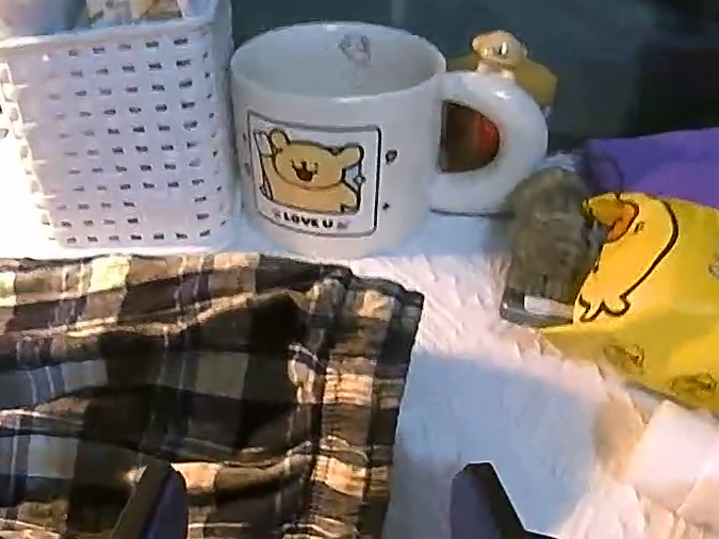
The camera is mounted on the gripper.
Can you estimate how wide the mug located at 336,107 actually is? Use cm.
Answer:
13.8cm
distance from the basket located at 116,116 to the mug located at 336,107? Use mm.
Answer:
89mm
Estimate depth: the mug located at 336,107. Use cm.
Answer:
25.1cm
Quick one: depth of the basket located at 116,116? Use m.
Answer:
0.250m
